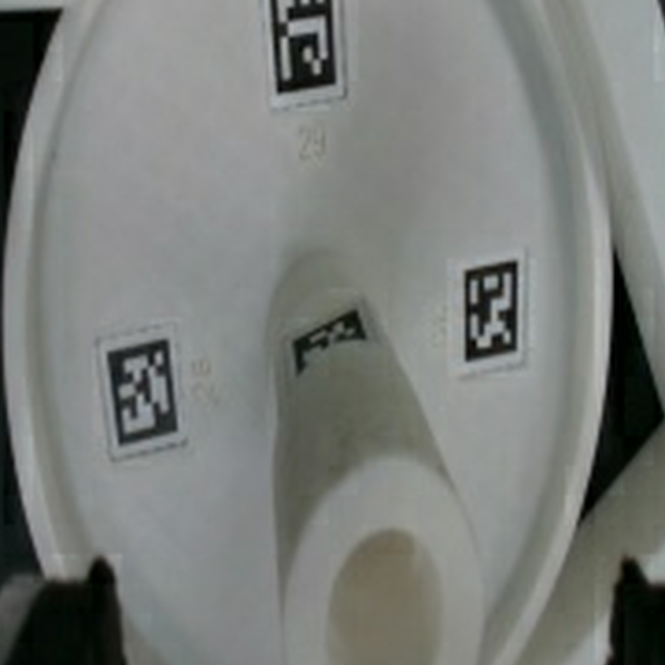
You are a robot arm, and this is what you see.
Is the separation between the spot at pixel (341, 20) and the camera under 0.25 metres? Yes
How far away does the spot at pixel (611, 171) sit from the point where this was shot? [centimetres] 20.1 centimetres
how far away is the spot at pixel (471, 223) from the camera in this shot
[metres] 0.210 metres
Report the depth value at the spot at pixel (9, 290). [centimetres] 17.9 centimetres
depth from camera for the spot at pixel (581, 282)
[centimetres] 21.2 centimetres
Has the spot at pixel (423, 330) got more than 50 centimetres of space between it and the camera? No
